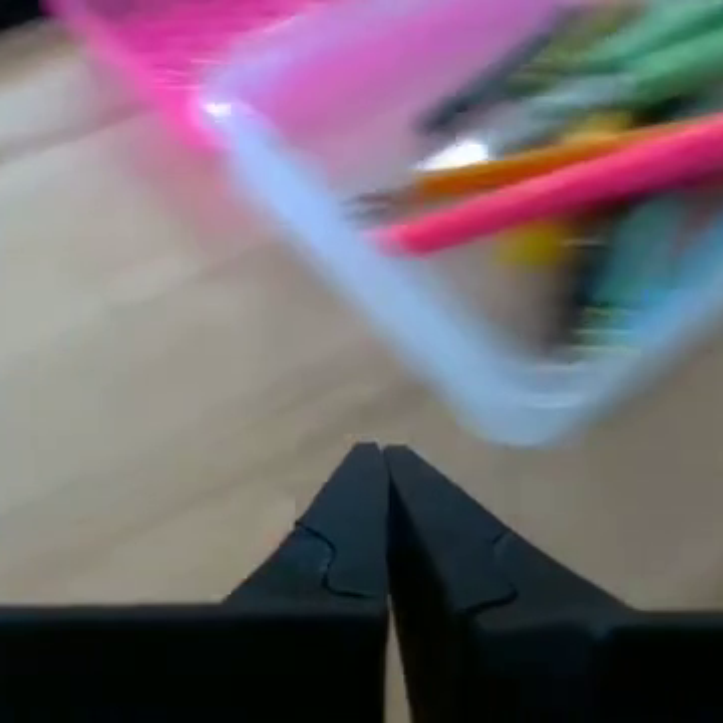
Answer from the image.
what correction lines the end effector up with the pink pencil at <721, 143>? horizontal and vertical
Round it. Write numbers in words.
Right nine centimetres; up five centimetres
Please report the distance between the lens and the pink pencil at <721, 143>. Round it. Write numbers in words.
Sixteen centimetres
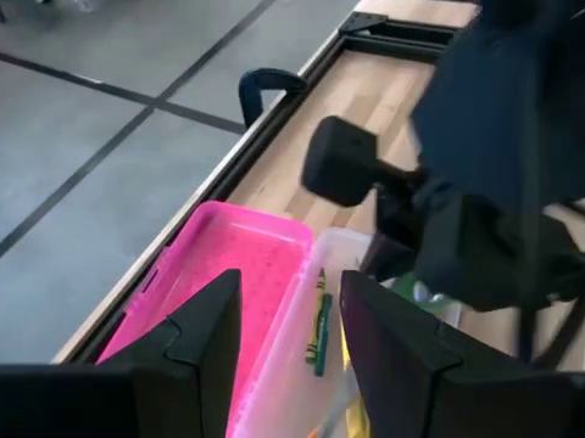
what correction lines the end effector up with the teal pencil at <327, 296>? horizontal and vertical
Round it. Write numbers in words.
Right five centimetres; down fourteen centimetres
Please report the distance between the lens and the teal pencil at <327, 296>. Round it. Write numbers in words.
Thirty-eight centimetres
